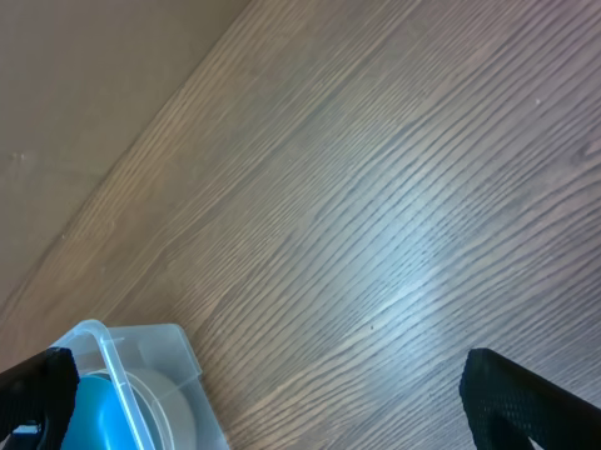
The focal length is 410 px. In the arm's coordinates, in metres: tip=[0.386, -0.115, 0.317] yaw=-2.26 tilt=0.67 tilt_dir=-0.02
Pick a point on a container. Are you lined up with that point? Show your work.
Container: pixel (143, 358)
Spot straight below the gripper: (413, 285)
Offset right in the picture ≈ -0.286 m
Offset up in the picture ≈ -0.092 m
Picture right, in the arm's axes = (cos(yaw), sin(yaw)) = (cos(-2.26), sin(-2.26)) = (-0.636, -0.772)
Picture up, in the arm's axes = (-sin(yaw), cos(yaw)) = (0.772, -0.636)
Move = offset right × picture right + offset up × picture up = -0.286 × (-0.636, -0.772) + (-0.092) × (0.772, -0.636) = (0.111, 0.279) m
New position = tip + move = (0.386, -0.115) + (0.111, 0.279) = (0.497, 0.164) m
Length of the move = √(0.111² + 0.279²) = 0.300 m
Lined up (within 0.02 m)? 0.300 ≥ 0.02, so no
